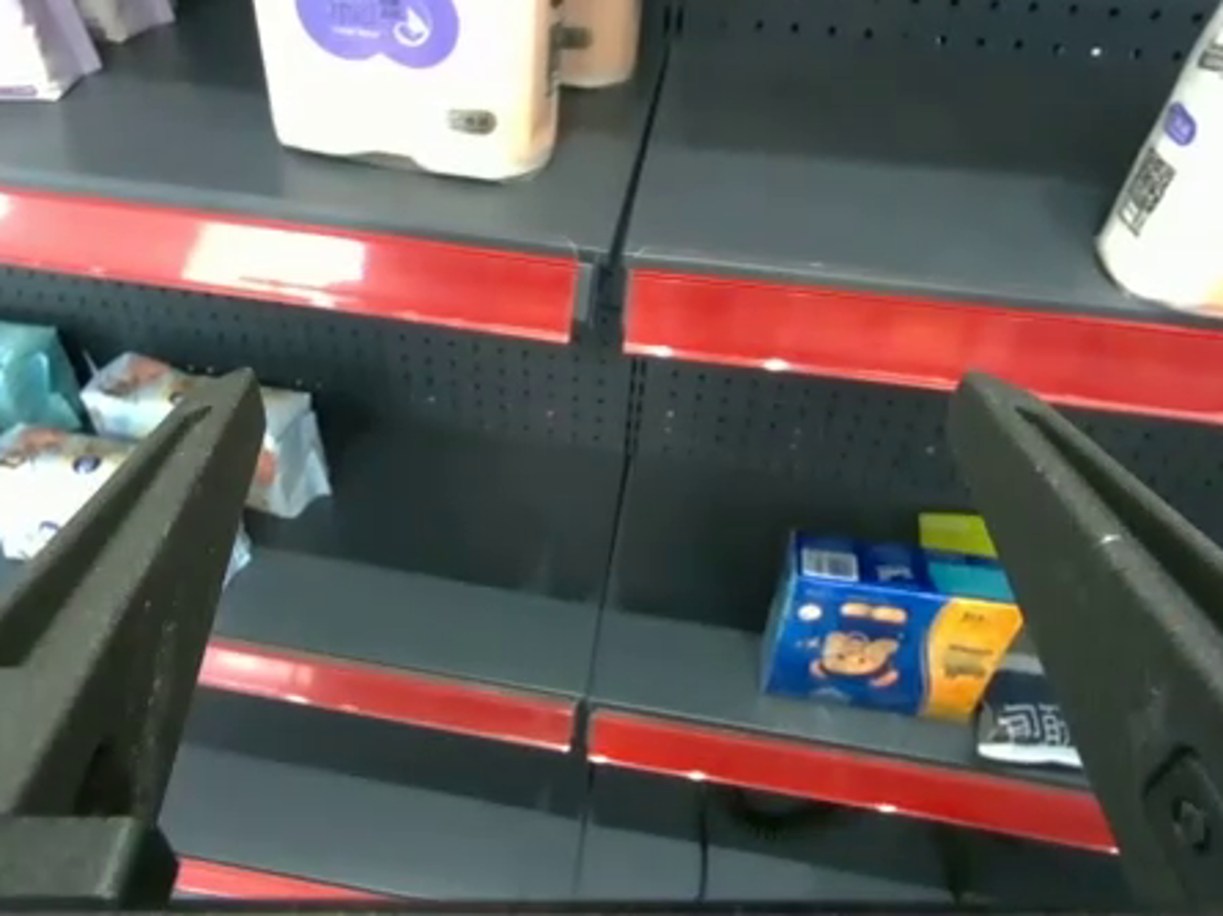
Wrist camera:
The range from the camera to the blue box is 24 inches.
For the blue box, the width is 6 inches.
